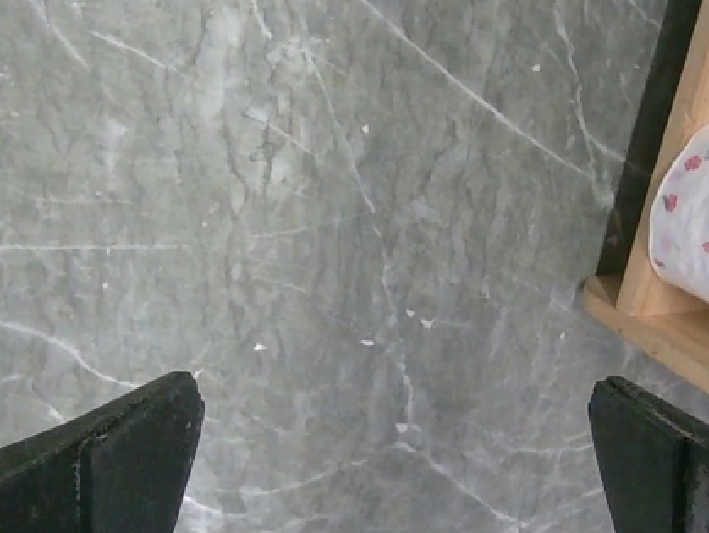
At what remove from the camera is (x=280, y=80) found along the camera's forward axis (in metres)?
0.330

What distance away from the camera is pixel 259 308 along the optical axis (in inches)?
14.63

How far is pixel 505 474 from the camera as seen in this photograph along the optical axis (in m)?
0.501

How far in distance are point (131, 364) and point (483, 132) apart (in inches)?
9.07

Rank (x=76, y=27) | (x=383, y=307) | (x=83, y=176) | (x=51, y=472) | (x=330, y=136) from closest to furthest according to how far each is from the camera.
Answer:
(x=51, y=472) → (x=76, y=27) → (x=83, y=176) → (x=330, y=136) → (x=383, y=307)

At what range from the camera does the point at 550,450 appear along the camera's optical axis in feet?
1.676

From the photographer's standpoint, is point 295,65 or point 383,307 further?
point 383,307

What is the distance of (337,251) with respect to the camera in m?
0.376

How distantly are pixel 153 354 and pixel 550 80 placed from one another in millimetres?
270

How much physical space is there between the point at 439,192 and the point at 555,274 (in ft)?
0.378

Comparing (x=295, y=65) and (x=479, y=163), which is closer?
(x=295, y=65)

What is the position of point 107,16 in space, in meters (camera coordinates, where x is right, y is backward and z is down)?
(-0.103, -0.296, -0.105)

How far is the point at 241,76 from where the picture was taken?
1.060 ft

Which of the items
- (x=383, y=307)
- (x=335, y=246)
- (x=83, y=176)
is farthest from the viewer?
(x=383, y=307)

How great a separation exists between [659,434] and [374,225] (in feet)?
0.920

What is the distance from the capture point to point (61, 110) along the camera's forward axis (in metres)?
0.303

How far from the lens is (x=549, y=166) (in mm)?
406

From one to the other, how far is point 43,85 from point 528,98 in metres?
0.248

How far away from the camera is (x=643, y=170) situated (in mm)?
435

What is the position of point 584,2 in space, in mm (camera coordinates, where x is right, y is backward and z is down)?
(130, -373, -149)

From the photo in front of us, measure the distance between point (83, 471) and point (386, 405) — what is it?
34.4 centimetres

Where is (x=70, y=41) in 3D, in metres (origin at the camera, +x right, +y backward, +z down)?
(-0.118, -0.295, -0.093)

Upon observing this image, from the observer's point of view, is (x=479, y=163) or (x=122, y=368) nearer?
(x=122, y=368)
